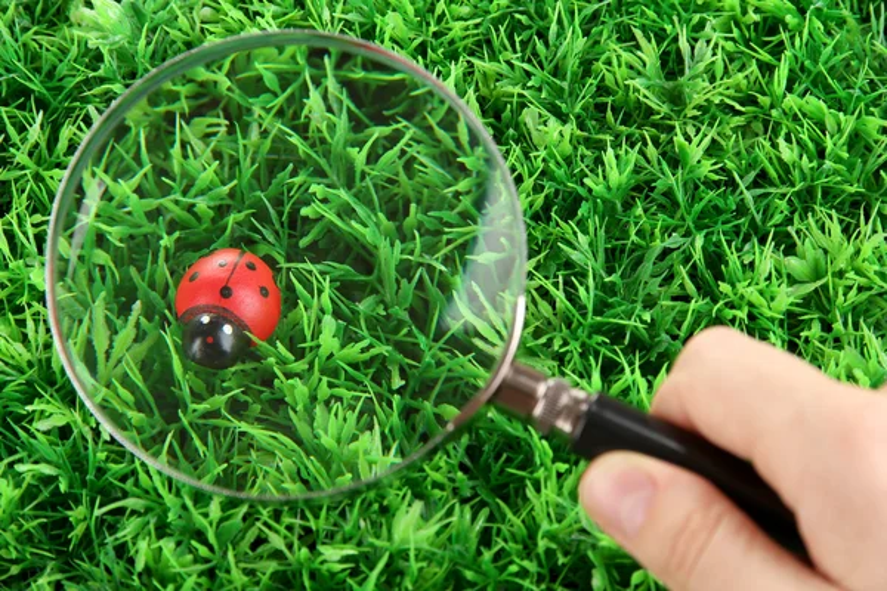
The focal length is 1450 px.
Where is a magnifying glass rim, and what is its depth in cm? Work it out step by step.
Position in the image: (188, 65)
Edges: (113, 105), (476, 411)
Size in pixels = sqrt((476 - 113)^2 + (411 - 105)^2) = 475 px
Actual size: about 8.9 cm
Distance from the camera = focal length * actual size / size in pixels = 1450 * 8.9 / 475 = 27.2 cm
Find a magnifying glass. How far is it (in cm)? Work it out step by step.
Position in the image: (312, 279)
Edges: (70, 167), (791, 516)
Size in pixels = sqrt((791 - 70)^2 + (516 - 167)^2) = 801 px
Actual size: about 16.1 cm
Distance from the camera = focal length * actual size / size in pixels = 1450 * 16.1 / 801 = 29.1 cm
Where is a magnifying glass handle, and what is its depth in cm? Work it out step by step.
Position in the image: (645, 438)
Edges: (506, 378), (804, 547)
Size in pixels = sqrt((804 - 506)^2 + (547 - 378)^2) = 343 px
Actual size: about 5.6 cm
Distance from the camera = focal length * actual size / size in pixels = 1450 * 5.6 / 343 = 23.7 cm
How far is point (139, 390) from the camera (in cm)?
28.4
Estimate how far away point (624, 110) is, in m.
0.33
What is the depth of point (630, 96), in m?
0.33
